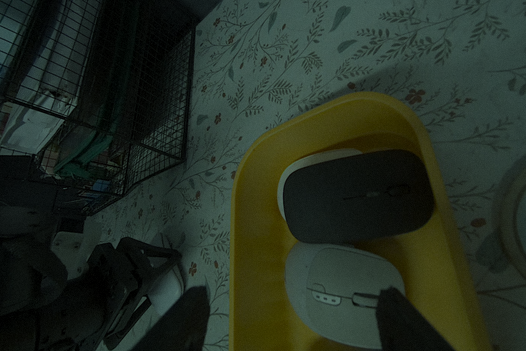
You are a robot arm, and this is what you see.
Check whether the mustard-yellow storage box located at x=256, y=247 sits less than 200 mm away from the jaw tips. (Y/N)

Y

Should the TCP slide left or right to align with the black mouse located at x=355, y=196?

right

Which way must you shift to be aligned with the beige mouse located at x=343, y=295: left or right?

right

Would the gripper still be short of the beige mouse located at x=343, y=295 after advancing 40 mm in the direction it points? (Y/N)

Y

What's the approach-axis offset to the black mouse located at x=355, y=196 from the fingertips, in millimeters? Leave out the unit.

88

